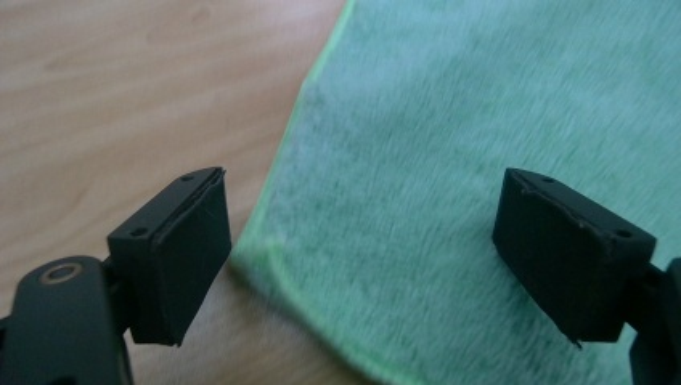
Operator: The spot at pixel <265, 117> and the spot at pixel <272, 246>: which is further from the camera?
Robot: the spot at pixel <265, 117>
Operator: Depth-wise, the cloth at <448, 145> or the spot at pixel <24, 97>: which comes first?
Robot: the cloth at <448, 145>
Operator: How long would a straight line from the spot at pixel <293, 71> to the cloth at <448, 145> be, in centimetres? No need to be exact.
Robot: 7 centimetres
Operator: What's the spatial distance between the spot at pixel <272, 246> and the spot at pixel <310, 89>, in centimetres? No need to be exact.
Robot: 6 centimetres
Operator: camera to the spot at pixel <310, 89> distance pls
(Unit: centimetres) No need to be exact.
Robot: 12 centimetres
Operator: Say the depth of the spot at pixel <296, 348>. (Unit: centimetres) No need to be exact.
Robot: 9 centimetres
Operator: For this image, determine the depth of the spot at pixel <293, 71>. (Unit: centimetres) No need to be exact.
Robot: 13 centimetres
